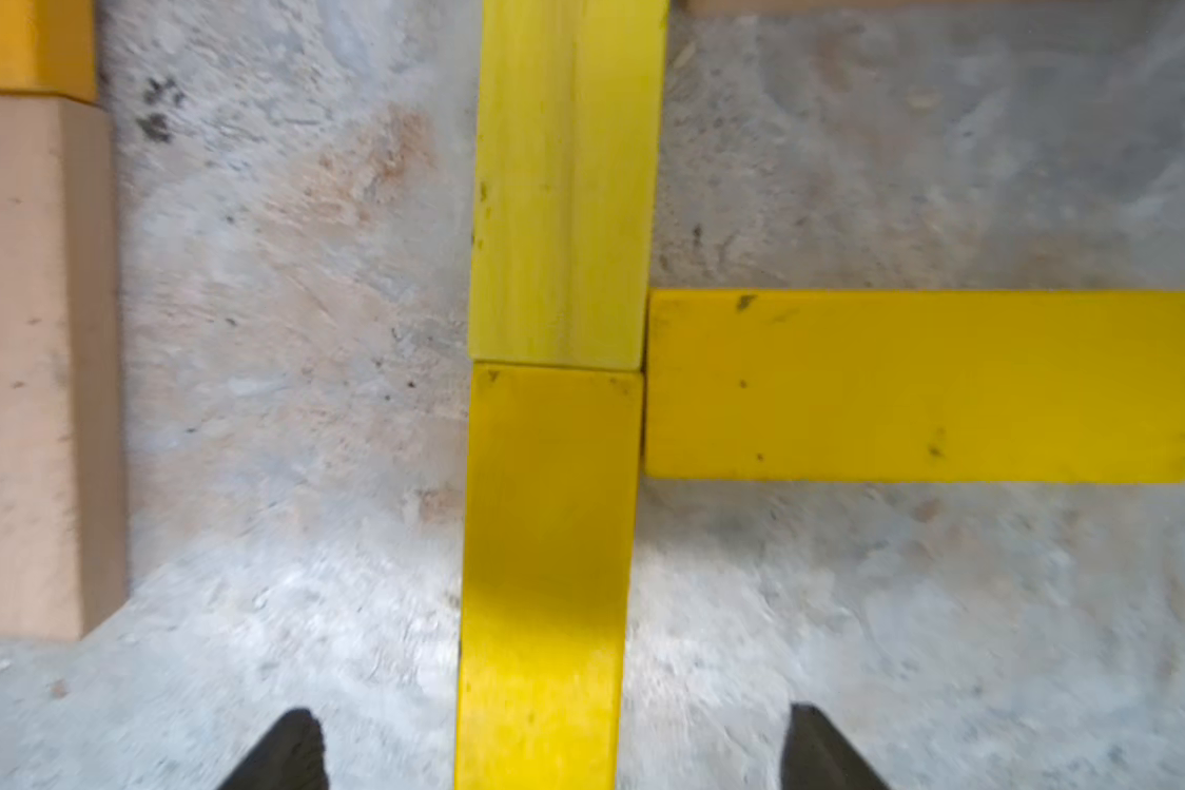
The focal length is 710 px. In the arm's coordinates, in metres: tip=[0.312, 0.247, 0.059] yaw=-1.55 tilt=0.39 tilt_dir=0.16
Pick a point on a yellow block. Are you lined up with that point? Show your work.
Yellow block: at (541, 628)
Going straight down, the gripper lands at: (556, 624)
Error right in the picture ≈ -0.003 m
Error up in the picture ≈ 0.000 m
Picture right, in the arm's axes = (cos(yaw), sin(yaw)) = (cos(-1.55), sin(-1.55)) = (0.021, -1.000)
Picture up, in the arm's axes = (-sin(yaw), cos(yaw)) = (1.000, 0.021)
Move = error right × picture right + error up × picture up = -0.003 × (0.021, -1.000) + 0.000 × (1.000, 0.021) = (0.000, 0.003) m
Target = tip + move = (0.312, 0.247) + (0.000, 0.003) = (0.312, 0.250) m
Length of the move = √(0.000² + 0.003²) = 0.003 m
Lined up (within 0.02 m)? 0.003 < 0.02, so yes
